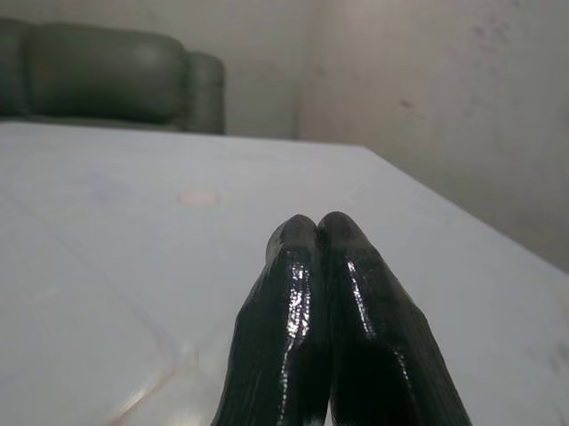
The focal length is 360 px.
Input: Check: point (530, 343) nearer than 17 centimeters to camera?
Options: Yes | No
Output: No
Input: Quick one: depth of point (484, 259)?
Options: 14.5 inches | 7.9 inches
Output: 14.5 inches
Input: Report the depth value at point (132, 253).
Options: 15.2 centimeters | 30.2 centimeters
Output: 30.2 centimeters
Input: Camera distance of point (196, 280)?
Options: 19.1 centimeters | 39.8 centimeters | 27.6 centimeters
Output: 27.6 centimeters
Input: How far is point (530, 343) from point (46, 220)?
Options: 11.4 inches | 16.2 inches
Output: 16.2 inches
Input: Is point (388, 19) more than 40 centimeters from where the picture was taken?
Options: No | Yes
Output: Yes
